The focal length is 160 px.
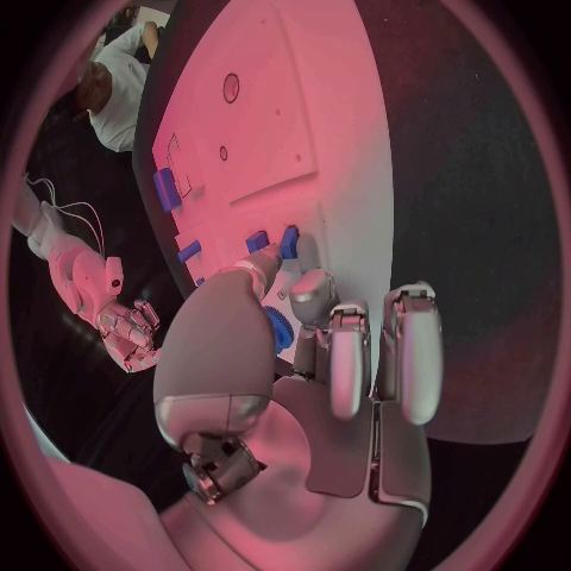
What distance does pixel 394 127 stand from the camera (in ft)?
0.22

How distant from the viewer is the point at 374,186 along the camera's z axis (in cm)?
9.0

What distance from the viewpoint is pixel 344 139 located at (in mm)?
85

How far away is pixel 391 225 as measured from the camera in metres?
0.10

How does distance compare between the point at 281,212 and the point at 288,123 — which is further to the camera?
the point at 281,212

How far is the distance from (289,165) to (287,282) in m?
0.10

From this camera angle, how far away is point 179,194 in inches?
8.83

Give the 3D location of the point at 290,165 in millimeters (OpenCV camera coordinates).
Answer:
(1, -70, 106)

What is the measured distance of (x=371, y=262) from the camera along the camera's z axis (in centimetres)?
11.7

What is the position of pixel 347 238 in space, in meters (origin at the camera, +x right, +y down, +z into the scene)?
(0.046, -0.030, 0.119)

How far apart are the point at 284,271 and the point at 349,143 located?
0.379 ft

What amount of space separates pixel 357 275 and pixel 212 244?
206 millimetres

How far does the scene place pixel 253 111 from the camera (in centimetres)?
9.6

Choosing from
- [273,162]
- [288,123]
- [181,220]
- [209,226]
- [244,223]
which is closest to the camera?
[288,123]

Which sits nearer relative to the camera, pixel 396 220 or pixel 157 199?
pixel 396 220

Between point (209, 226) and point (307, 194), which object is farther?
point (209, 226)

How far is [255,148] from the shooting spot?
11.3 cm

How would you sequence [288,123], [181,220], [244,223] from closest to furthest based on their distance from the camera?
[288,123]
[244,223]
[181,220]

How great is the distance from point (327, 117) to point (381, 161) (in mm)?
41

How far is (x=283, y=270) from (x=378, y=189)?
0.11m

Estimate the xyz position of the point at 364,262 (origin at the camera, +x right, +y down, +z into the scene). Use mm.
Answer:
(60, -15, 121)

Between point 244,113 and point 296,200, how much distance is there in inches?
2.99

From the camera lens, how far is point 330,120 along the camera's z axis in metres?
0.08
